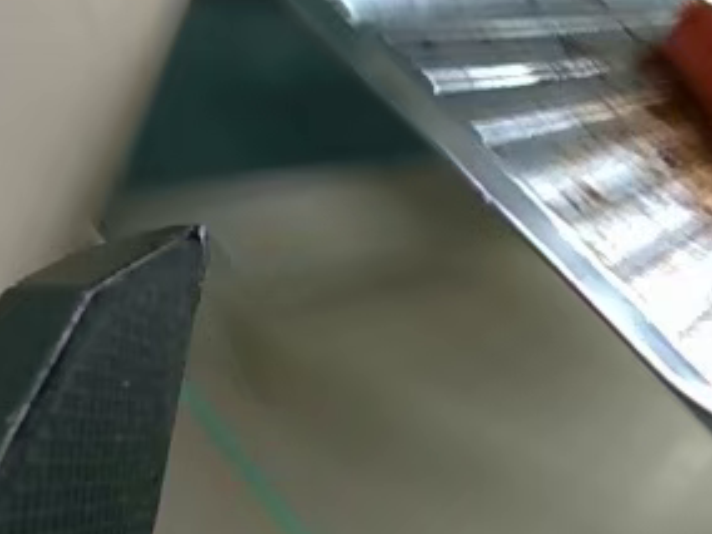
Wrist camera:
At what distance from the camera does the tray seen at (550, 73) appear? 25.9 centimeters
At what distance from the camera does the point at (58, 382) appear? 7.2 centimeters
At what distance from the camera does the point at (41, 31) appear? 18.3 centimeters
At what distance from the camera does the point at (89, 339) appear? 7.6 centimeters
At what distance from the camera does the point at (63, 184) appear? 19.2 centimeters
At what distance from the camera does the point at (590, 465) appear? 25.1 centimeters
